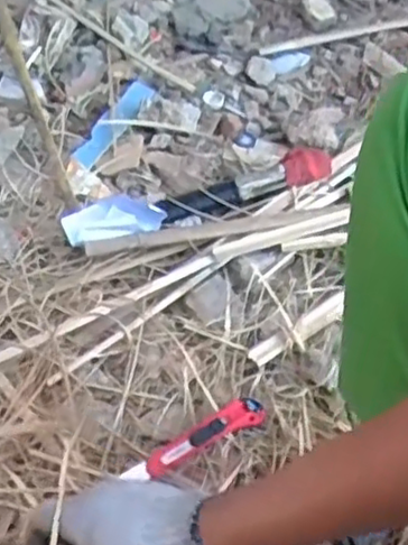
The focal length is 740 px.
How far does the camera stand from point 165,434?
814 mm

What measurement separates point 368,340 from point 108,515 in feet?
0.726

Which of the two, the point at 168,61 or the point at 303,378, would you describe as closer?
the point at 303,378

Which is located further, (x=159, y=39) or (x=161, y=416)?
(x=159, y=39)

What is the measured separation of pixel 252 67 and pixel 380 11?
0.267m

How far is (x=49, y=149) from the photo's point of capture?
107.2 cm

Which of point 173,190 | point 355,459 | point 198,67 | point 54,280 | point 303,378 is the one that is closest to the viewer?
point 355,459

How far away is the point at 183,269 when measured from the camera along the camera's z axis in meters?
0.894

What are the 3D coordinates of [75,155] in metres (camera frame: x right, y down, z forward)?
(-0.186, -0.170, 1.061)

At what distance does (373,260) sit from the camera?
0.533m

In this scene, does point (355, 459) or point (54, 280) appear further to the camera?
point (54, 280)

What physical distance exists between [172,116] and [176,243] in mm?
265

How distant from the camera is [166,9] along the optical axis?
1283 millimetres

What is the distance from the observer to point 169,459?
774 mm

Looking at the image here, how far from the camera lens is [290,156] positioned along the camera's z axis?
96.5cm

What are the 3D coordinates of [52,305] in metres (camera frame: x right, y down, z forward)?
(-0.183, 0.039, 0.890)

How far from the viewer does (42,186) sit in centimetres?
102.9

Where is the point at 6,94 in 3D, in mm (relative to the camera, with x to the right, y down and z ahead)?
(-317, -284, 1166)

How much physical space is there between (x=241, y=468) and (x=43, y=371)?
0.786 feet

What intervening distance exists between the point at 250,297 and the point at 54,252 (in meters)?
0.260

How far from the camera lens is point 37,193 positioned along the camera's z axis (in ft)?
3.361

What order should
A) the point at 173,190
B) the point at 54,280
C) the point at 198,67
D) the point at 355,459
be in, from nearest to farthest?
the point at 355,459 → the point at 54,280 → the point at 173,190 → the point at 198,67

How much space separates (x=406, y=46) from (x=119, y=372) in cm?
71.6
